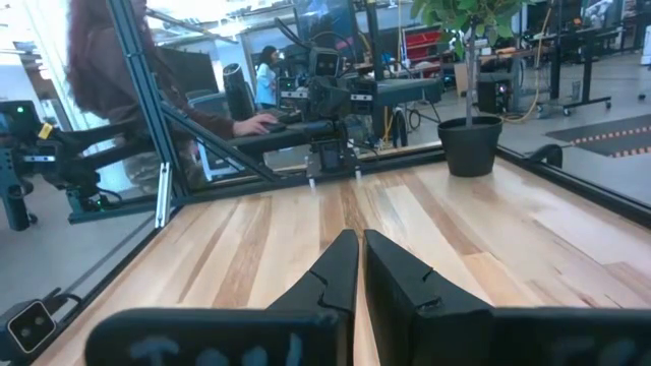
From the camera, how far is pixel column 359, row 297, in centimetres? I'd estimate 9.5 centimetres.
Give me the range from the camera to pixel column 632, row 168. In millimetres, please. The camera is 2420 millimetres from pixel column 632, row 168.
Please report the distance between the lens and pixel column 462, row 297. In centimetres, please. Looks like 6.2 centimetres.
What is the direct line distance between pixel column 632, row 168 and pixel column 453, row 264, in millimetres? Roughly 2938 millimetres in a straight line.
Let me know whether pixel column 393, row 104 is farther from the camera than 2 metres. No
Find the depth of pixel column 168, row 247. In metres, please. Somewhere near 0.574 metres.
